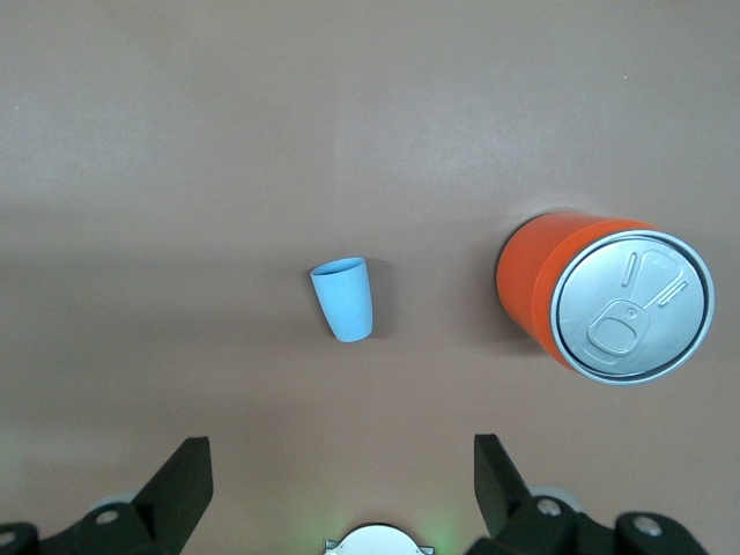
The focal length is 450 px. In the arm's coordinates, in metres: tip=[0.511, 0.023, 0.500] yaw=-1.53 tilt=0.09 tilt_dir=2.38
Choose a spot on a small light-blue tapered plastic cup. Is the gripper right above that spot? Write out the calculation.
Small light-blue tapered plastic cup: pixel (340, 280)
Going straight down, the gripper lands at: (384, 259)
Gap right in the picture: about -0.056 m
Gap up in the picture: about -0.019 m
Picture right, in the arm's axes = (cos(yaw), sin(yaw)) = (cos(-1.53), sin(-1.53)) = (0.041, -0.999)
Picture up, in the arm's axes = (-sin(yaw), cos(yaw)) = (0.999, 0.041)
Move = gap right * picture right + gap up * picture up = -0.056 * (0.041, -0.999) + (-0.019) * (0.999, 0.041) = (-0.021, 0.055) m
Target = tip + move = (0.511, 0.023) + (-0.021, 0.055) = (0.490, 0.078) m
Distance to move = sqrt((-0.021)^2 + 0.055^2) = 0.059 m
Lined up (within 0.02 m)? 0.059 >= 0.02, so no
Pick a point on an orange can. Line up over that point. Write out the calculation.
Orange can: pixel (613, 294)
Going straight down, the gripper lands at: (384, 259)
Gap right in the picture: about 0.238 m
Gap up in the picture: about -0.008 m
Picture right, in the arm's axes = (cos(yaw), sin(yaw)) = (cos(-1.53), sin(-1.53)) = (0.041, -0.999)
Picture up, in the arm's axes = (-sin(yaw), cos(yaw)) = (0.999, 0.041)
Move = gap right * picture right + gap up * picture up = 0.238 * (0.041, -0.999) + (-0.008) * (0.999, 0.041) = (0.002, -0.238) m
Target = tip + move = (0.511, 0.023) + (0.002, -0.238) = (0.513, -0.215) m
Distance to move = sqrt(0.002^2 + (-0.238)^2) = 0.238 m
Lined up before the move (within 0.02 m)? 0.238 >= 0.02, so no
